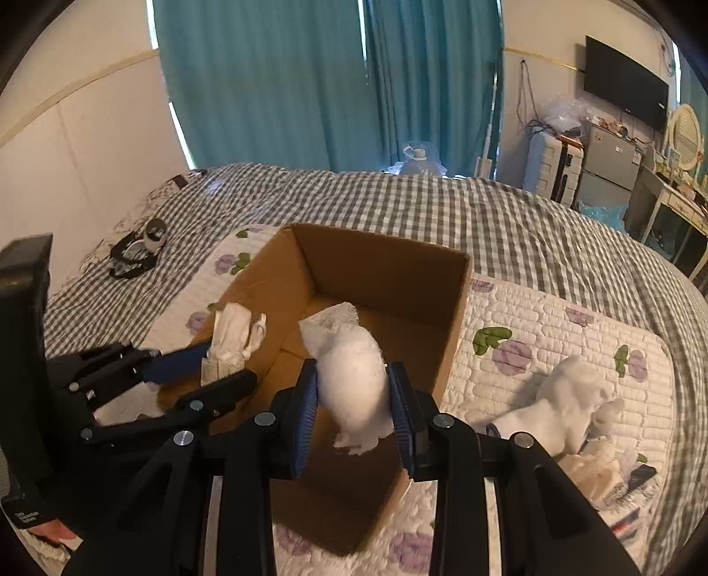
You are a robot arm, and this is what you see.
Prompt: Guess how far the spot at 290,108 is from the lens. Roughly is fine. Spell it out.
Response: Forty inches

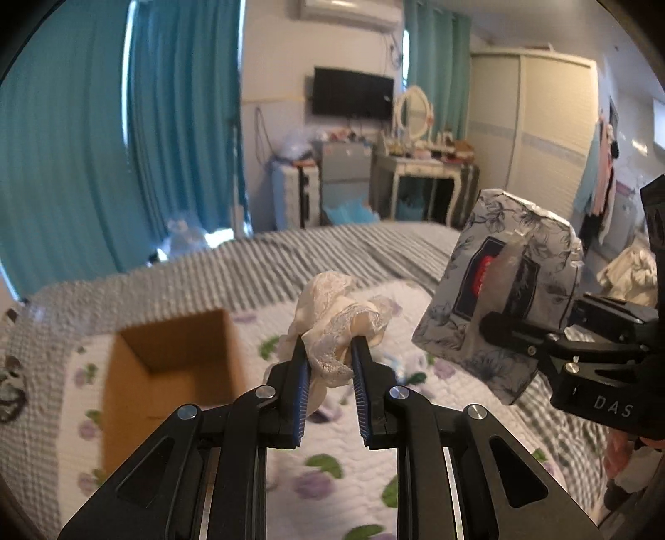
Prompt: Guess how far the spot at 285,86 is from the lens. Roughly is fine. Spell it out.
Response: Sixty-two inches

